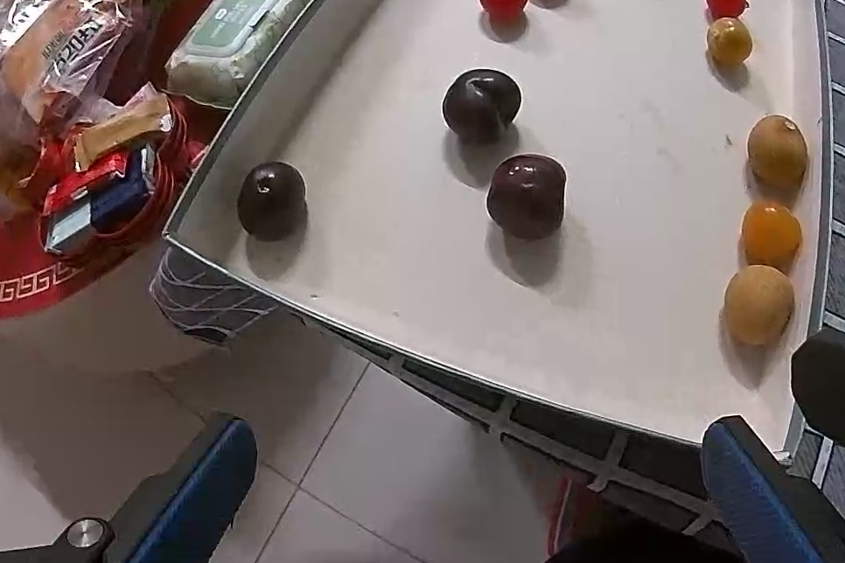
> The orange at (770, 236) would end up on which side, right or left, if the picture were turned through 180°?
left
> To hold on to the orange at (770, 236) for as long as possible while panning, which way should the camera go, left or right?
right
